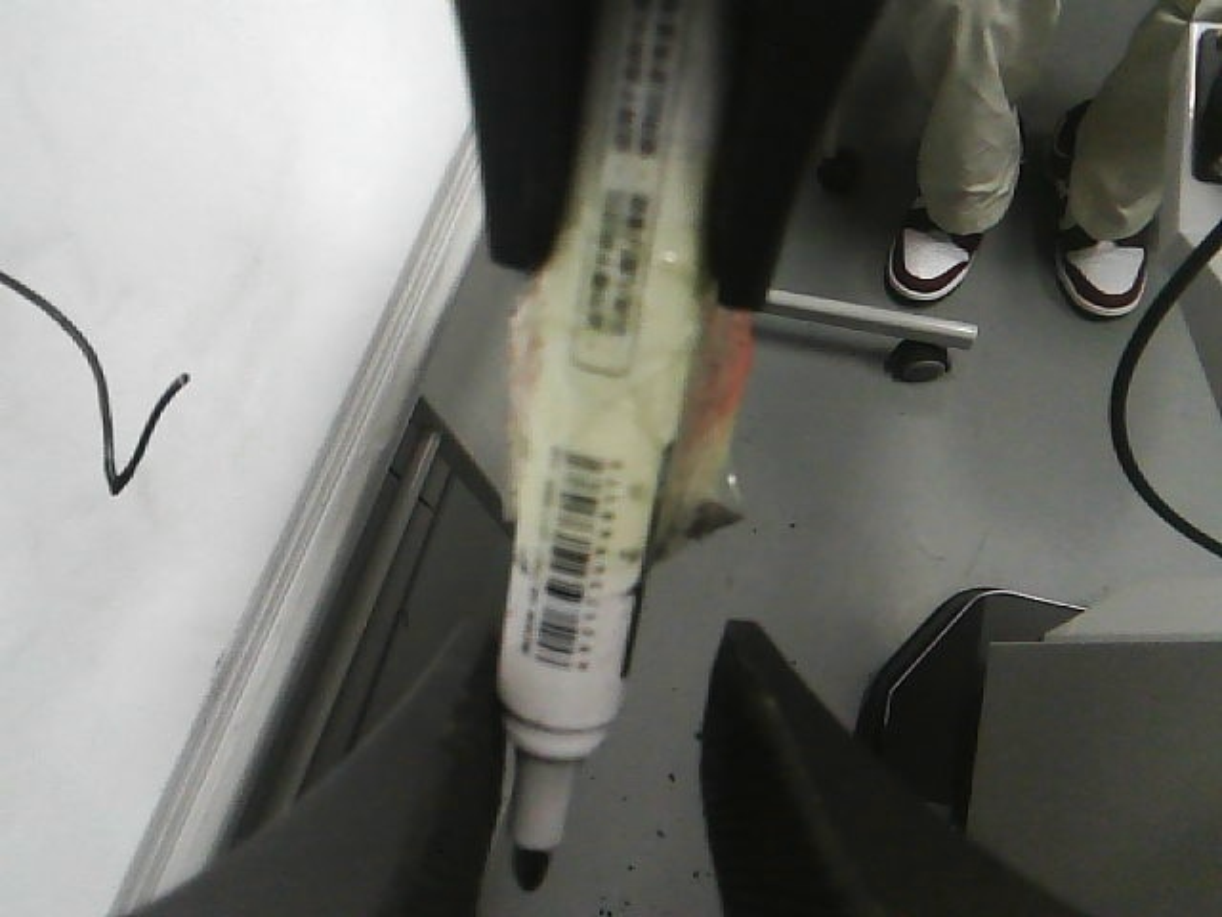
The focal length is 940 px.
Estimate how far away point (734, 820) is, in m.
0.10
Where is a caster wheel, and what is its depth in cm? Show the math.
Pixel: (921, 356)
Edges: (884, 362), (949, 362)
Apparent size = 949 - 884 = 65 px
Actual size: about 7.6 cm
Distance = focal length * actual size / apparent size = 940 * 7.6 / 65 = 109.9 cm
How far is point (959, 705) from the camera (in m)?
0.88
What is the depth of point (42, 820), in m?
0.23
